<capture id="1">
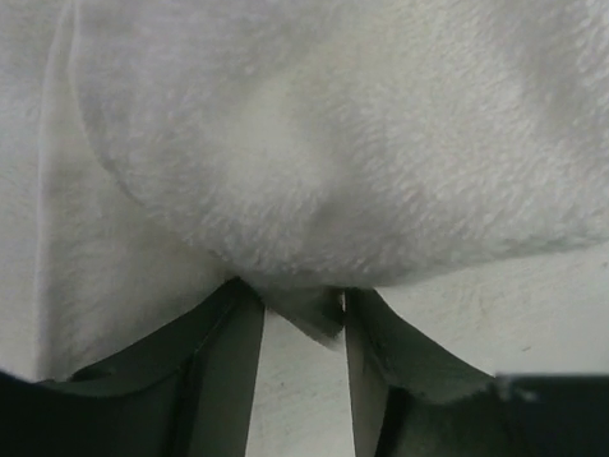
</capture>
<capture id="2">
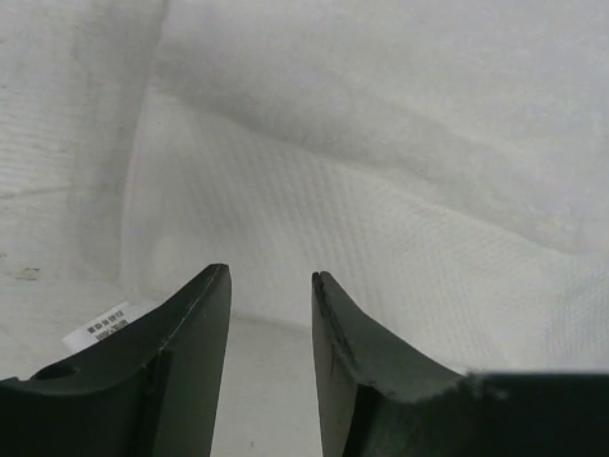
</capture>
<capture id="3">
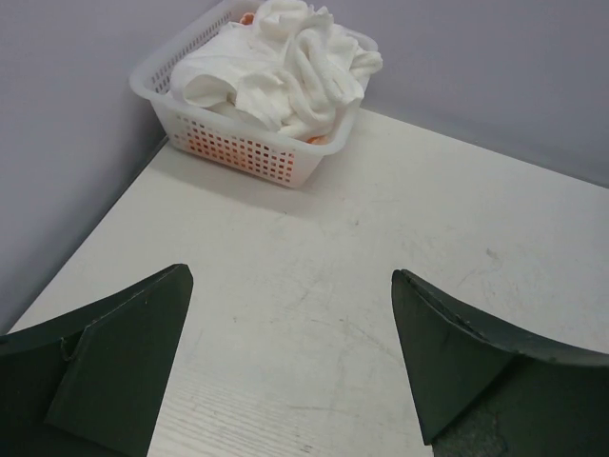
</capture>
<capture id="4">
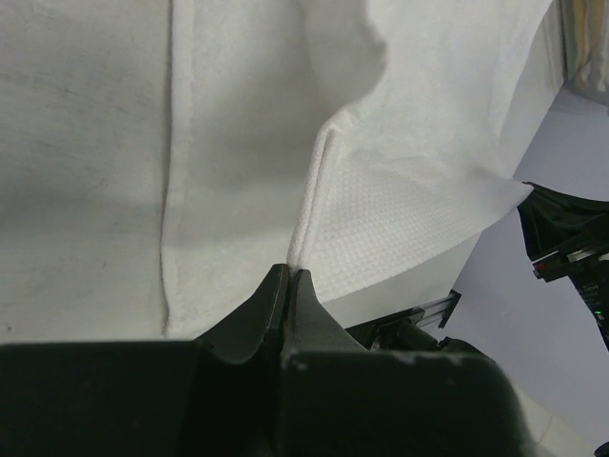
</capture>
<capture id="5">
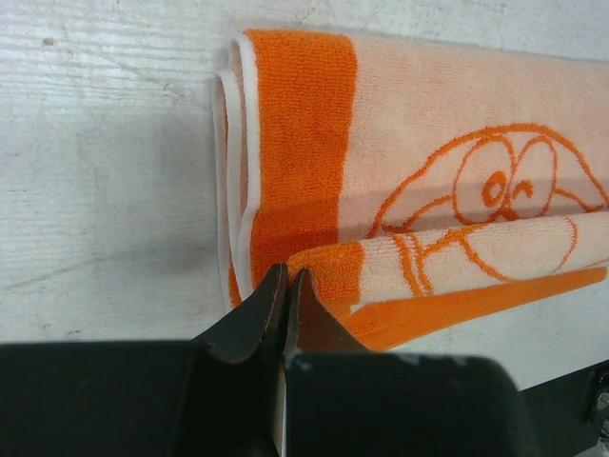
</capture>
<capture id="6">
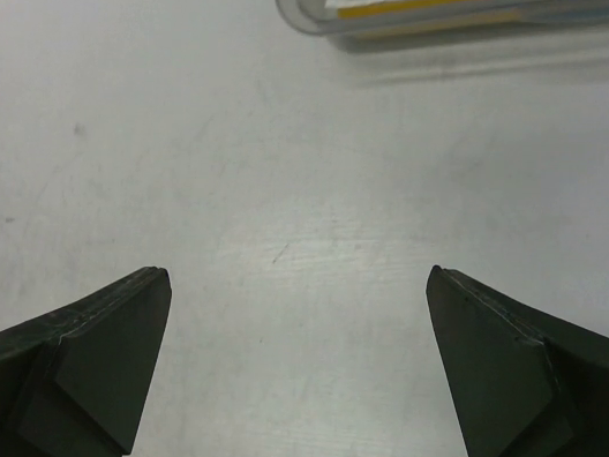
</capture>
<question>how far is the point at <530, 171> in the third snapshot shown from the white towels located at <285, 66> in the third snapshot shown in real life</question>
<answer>475 mm</answer>
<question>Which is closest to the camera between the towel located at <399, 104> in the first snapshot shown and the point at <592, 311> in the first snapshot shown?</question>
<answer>the towel located at <399, 104> in the first snapshot shown</answer>
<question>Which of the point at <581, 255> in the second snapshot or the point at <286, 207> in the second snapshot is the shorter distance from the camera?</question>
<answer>the point at <286, 207> in the second snapshot</answer>
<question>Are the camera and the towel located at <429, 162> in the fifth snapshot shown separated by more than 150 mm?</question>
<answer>yes</answer>
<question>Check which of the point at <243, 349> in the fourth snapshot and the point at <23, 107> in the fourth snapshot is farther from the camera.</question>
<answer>the point at <23, 107> in the fourth snapshot</answer>
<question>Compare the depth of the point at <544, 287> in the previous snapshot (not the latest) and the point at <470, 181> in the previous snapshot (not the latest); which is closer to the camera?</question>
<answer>the point at <470, 181> in the previous snapshot (not the latest)</answer>
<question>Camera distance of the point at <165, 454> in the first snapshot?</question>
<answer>64 mm</answer>
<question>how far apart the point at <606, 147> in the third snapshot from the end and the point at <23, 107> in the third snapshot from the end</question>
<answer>900 mm</answer>
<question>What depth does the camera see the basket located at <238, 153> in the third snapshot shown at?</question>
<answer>469 mm</answer>
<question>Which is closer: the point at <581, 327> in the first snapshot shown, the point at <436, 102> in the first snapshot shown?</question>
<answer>the point at <436, 102> in the first snapshot shown</answer>
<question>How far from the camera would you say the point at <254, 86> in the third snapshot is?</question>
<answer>425 mm</answer>
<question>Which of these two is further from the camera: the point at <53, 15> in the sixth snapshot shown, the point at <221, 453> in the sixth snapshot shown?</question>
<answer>the point at <53, 15> in the sixth snapshot shown</answer>
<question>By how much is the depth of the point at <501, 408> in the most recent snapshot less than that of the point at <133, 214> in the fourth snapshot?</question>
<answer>91 mm</answer>
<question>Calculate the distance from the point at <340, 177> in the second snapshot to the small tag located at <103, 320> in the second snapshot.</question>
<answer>118 mm</answer>
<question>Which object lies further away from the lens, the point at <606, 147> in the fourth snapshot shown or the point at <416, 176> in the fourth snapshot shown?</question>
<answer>the point at <606, 147> in the fourth snapshot shown</answer>
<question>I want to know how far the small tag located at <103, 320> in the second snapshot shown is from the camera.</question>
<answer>211 mm</answer>
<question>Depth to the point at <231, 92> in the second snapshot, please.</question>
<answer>189 mm</answer>
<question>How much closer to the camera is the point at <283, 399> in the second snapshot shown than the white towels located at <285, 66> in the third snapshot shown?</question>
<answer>211 mm</answer>
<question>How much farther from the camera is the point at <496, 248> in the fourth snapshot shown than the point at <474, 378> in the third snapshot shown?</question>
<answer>729 mm</answer>
